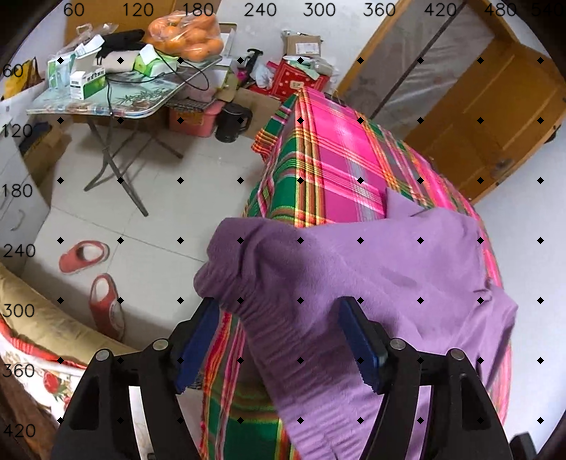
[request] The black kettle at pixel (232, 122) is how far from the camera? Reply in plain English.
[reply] The estimated depth of the black kettle at pixel (232, 122) from the camera is 109.9 cm.
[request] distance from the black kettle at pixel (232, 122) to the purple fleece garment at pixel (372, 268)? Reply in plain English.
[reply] The black kettle at pixel (232, 122) and the purple fleece garment at pixel (372, 268) are 123.8 cm apart.
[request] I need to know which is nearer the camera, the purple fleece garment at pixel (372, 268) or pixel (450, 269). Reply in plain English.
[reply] In the comparison between the purple fleece garment at pixel (372, 268) and pixel (450, 269), the closer to the camera is the purple fleece garment at pixel (372, 268).
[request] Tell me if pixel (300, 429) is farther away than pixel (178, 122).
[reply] nope
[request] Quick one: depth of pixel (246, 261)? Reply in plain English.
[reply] Measured from the camera, pixel (246, 261) is 12.0 cm away.
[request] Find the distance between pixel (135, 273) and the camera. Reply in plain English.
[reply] From the viewpoint of this photo, pixel (135, 273) is 70.6 cm away.
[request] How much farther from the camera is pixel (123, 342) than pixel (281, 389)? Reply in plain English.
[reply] The front-to-back separation from pixel (281, 389) back to pixel (123, 342) is 46.5 cm.
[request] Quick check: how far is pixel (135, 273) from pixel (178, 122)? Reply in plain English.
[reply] Straight-line distance, pixel (135, 273) to pixel (178, 122): 87.8 cm.
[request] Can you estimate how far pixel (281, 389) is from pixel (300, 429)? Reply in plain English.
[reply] The Euclidean distance from pixel (300, 429) to pixel (281, 389) measures 3.2 cm.
